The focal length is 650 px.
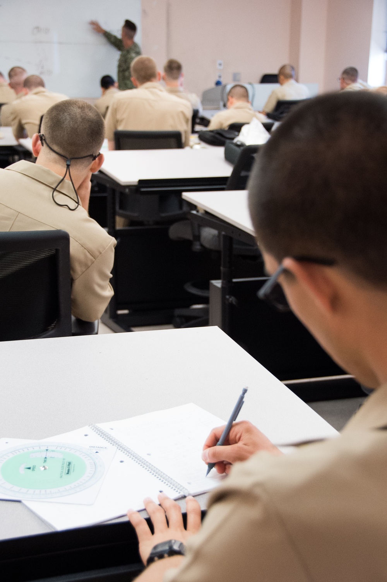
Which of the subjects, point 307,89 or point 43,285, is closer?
point 43,285

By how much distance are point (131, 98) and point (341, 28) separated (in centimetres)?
707

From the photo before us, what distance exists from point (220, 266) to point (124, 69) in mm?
4951

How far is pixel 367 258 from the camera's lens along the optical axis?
1.62 ft

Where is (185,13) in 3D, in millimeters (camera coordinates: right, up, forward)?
(-116, 4272, 9938)

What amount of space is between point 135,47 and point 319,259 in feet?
26.0

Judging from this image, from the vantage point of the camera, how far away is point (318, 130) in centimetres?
51

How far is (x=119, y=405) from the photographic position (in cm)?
108

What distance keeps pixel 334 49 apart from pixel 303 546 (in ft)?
36.8

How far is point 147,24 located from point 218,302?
8.07 metres

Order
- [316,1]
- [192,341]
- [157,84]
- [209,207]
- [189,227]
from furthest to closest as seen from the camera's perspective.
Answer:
[316,1], [157,84], [189,227], [209,207], [192,341]

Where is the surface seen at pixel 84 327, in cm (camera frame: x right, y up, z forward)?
(-32, -11, 192)

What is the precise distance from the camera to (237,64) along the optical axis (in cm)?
1049

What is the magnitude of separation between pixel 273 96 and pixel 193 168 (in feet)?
17.5

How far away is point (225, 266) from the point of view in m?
2.65

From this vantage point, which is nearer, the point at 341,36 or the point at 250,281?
the point at 250,281

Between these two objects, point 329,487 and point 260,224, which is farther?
point 260,224

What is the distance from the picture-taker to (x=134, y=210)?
366 centimetres

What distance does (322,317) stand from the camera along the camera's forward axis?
21.5 inches

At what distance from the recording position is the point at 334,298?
1.72ft

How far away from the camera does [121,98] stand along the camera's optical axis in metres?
4.53

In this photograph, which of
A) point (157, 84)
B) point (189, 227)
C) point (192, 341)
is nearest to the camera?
point (192, 341)

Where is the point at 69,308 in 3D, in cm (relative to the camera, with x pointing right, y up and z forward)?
(-32, -5, 164)
